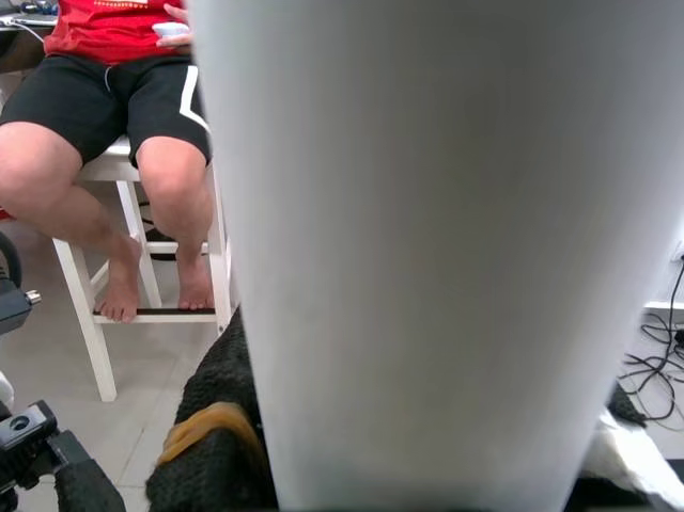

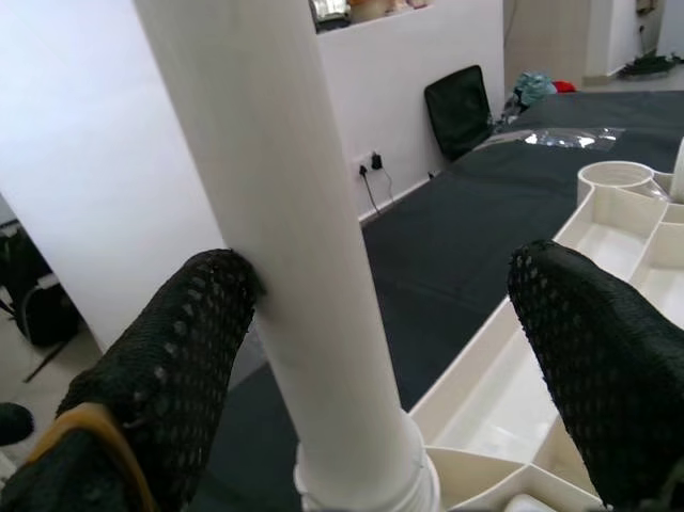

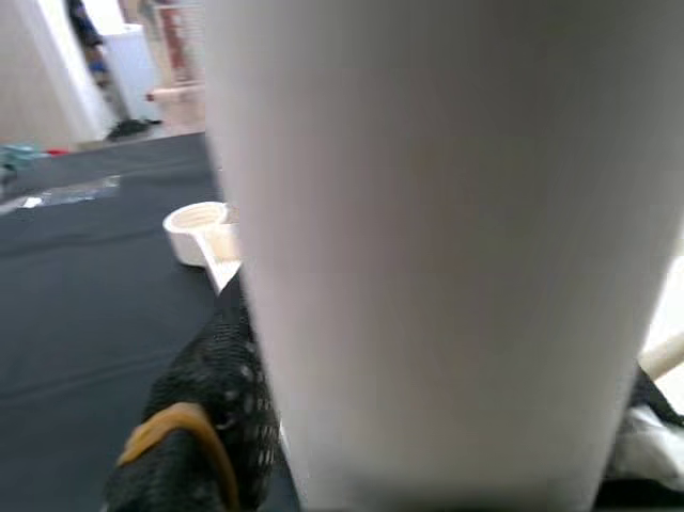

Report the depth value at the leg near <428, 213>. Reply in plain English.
Its depth is about 0.047 meters.

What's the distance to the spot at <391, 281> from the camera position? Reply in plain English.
It's roughly 0.052 meters from the lens.

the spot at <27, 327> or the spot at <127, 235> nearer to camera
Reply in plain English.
Pretty sure it's the spot at <27, 327>.

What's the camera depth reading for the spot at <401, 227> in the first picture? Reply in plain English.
The camera is 0.048 meters from the spot at <401, 227> in the first picture.

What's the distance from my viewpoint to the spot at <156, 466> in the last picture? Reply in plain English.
Depth: 0.060 meters.

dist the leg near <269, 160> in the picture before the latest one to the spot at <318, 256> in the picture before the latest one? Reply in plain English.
Roughly 0.023 meters.

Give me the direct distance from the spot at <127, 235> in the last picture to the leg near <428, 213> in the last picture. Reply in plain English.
Roughly 0.460 meters.

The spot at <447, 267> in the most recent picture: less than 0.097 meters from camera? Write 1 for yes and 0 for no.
1

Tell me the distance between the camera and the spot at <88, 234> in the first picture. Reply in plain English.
Maybe 0.875 meters.

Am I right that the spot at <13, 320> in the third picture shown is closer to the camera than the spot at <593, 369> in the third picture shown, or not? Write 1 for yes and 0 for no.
0

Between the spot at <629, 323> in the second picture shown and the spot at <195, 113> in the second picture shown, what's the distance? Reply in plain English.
About 0.082 meters apart.

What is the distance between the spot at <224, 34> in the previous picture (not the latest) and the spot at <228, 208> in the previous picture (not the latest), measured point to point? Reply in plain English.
That's roughly 0.033 meters.

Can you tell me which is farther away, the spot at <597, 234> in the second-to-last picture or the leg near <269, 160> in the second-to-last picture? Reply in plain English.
The spot at <597, 234> in the second-to-last picture is further.

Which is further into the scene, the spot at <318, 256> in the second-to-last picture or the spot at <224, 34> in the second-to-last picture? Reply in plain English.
The spot at <318, 256> in the second-to-last picture.

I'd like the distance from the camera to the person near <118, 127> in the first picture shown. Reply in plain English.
Roughly 0.855 meters.

